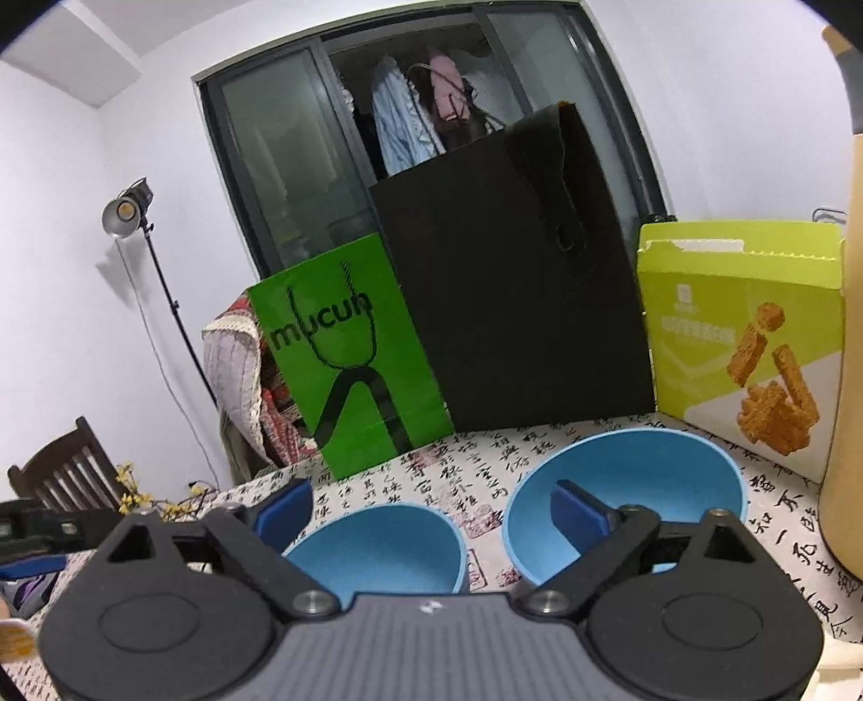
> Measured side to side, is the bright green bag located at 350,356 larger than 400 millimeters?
No
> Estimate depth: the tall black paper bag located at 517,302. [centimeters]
Close to 42.0 centimeters.
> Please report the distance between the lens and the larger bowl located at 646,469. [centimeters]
Estimated at 26.9 centimeters.
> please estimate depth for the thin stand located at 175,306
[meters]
1.476 meters.
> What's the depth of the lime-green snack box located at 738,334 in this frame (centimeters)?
I'd estimate 25.4 centimeters.
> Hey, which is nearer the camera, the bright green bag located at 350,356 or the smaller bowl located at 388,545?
The nearer one is the smaller bowl.
